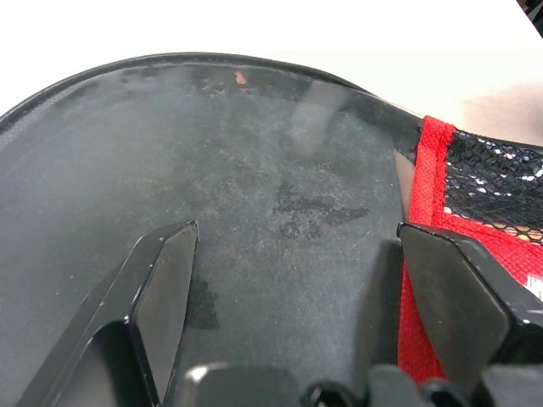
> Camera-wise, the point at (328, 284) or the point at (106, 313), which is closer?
The point at (106, 313).
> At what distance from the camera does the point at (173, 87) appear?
15.8 cm.
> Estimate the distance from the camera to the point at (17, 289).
9.8 cm.
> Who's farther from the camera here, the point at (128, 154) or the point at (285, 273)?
The point at (128, 154).
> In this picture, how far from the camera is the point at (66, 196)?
12.1 cm.
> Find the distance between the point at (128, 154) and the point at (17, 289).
6.1 cm.
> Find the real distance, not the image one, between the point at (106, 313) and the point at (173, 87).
12.5 cm.
